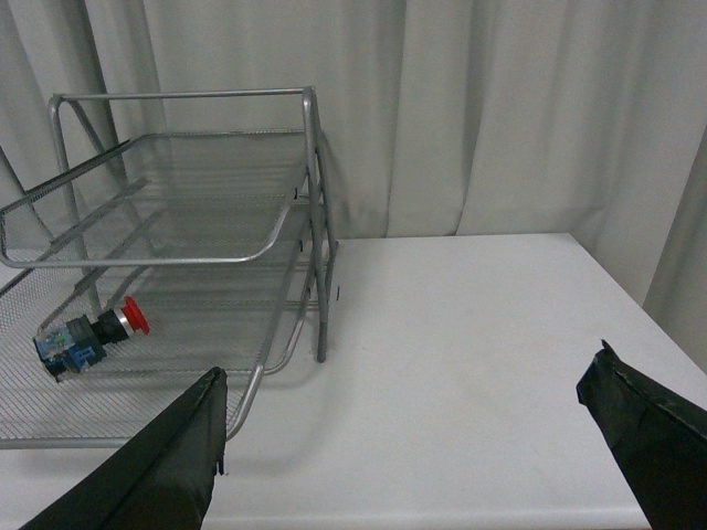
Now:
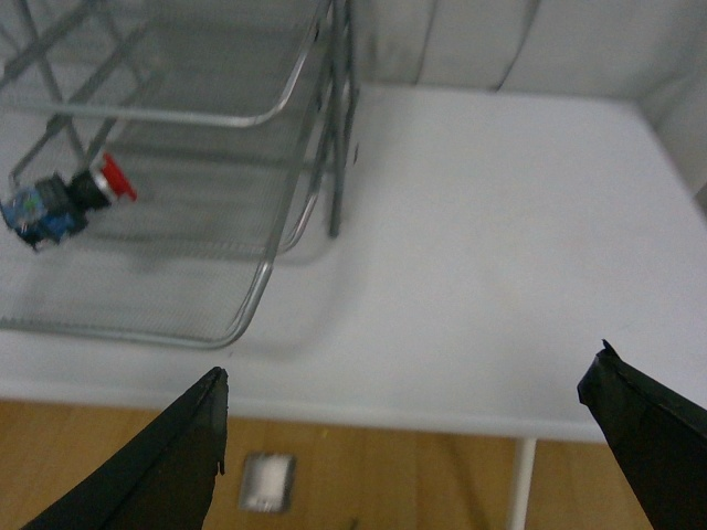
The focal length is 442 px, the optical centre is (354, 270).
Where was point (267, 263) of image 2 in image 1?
[260, 365]
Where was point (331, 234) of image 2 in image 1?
[319, 360]
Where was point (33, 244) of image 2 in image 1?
[57, 375]
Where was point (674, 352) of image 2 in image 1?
hidden
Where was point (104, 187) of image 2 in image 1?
[124, 321]
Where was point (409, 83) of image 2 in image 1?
[379, 236]
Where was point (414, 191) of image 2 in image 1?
[391, 318]
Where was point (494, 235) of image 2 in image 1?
[465, 347]
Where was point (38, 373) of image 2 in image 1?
[37, 510]
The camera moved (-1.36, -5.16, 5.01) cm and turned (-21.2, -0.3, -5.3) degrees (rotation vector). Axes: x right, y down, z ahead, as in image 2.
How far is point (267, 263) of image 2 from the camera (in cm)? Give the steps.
Match in image 1: (260, 365)
Lens distortion: small
Corrected for the turn = (260, 365) rotated by (21.2, 0.3, 5.3) degrees = (262, 191)
Parallax in y = 191 − 263 = -72 px
Pixels from centre = 191 − 270 = -79 px
Depth = (focal length × move down − pixels from centre × move ahead) / parallax = (442 × (-5.16) − (-79) × 5.01) / (-72) = (-2280.72 − (-395.79)) / (-72) = -1884.93 / (-72) = 26.2 cm
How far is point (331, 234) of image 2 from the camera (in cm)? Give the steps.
Match in image 1: (319, 360)
Lens distortion: small
Corrected for the turn = (319, 360) rotated by (21.2, 0.3, 5.3) degrees = (321, 191)
Parallax in y = 191 − 234 = -43 px
Pixels from centre = 191 − 270 = -79 px
Depth = (focal length × move down − pixels from centre × move ahead) / parallax = (442 × (-5.16) − (-79) × 5.01) / (-43) = (-2280.72 − (-395.79)) / (-43) = -1884.93 / (-43) = 43.8 cm
